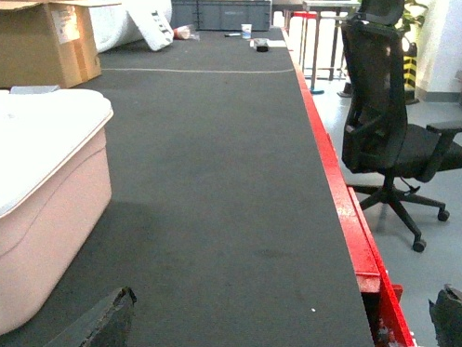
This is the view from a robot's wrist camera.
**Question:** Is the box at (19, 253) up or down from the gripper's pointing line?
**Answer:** Down.

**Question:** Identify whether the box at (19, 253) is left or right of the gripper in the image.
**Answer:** Left.

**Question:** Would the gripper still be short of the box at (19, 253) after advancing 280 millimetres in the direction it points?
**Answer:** No.

